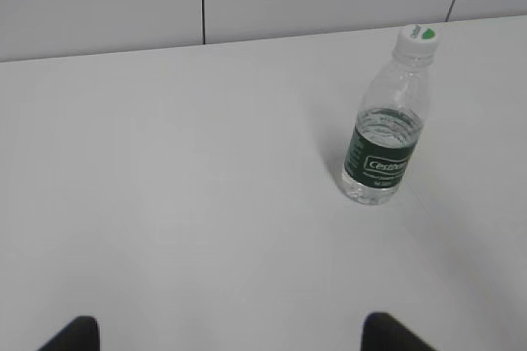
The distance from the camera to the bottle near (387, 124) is 42.1 cm.
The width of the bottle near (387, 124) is 5.6 cm.
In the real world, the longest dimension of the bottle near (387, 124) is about 17.4 cm.
